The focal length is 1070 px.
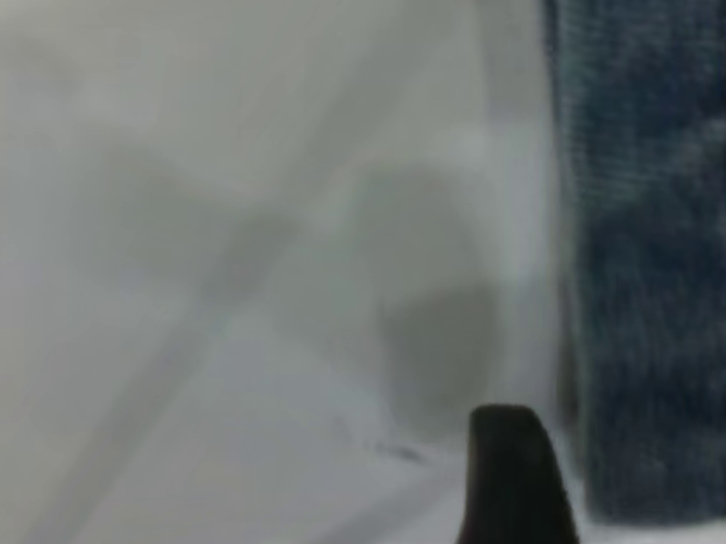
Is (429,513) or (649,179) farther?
(429,513)

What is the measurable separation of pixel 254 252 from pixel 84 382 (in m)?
0.025

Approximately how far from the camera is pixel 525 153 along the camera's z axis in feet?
0.361

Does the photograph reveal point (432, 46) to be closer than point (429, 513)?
Yes

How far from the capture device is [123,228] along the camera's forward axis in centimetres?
10.9

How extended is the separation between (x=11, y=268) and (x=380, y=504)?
0.176ft

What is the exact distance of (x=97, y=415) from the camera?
121 mm

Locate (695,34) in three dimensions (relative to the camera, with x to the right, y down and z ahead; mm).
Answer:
(29, -21, 95)

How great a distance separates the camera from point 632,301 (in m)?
0.108

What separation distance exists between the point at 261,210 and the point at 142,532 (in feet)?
0.152

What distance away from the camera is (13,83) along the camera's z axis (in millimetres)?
100

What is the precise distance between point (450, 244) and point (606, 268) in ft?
0.056

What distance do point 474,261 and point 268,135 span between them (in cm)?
2.7

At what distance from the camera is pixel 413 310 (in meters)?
0.119

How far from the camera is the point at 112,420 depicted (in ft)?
0.400

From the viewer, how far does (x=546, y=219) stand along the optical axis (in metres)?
0.115

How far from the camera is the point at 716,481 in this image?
4.68 inches

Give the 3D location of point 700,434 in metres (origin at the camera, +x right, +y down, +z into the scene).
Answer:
(0.036, 0.017, 0.116)

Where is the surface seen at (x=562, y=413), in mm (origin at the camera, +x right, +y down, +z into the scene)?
(24, 17, 129)
